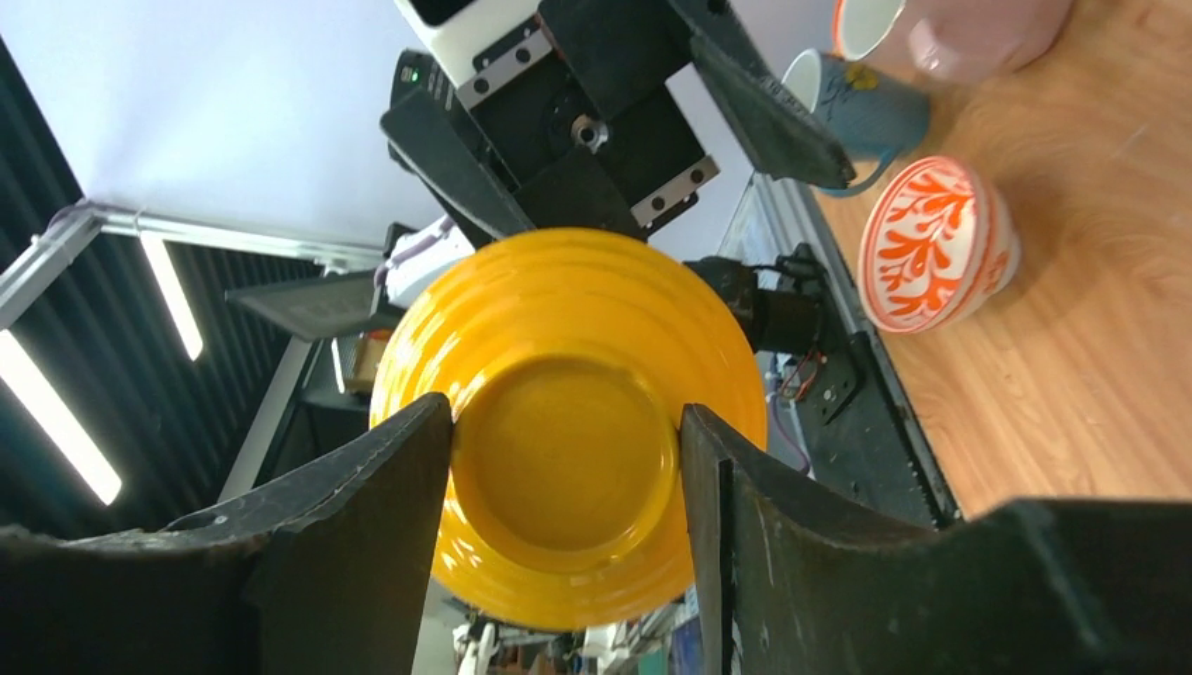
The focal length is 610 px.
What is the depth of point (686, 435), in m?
0.132
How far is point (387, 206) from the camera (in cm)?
85.9
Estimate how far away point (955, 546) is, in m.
0.041
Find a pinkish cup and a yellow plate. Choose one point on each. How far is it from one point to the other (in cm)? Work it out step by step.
Pinkish cup: pixel (966, 41), depth ≈ 34.9 cm
Yellow plate: pixel (568, 333), depth ≈ 15.8 cm
Gap across the image ≈ 28.3 cm
Depth gap = 34.9 − 15.8 = 19.1 cm
Straight-line distance = √(gap across the image² + depth gap²) = √(28.3² + 19.1²) = 34.1 cm
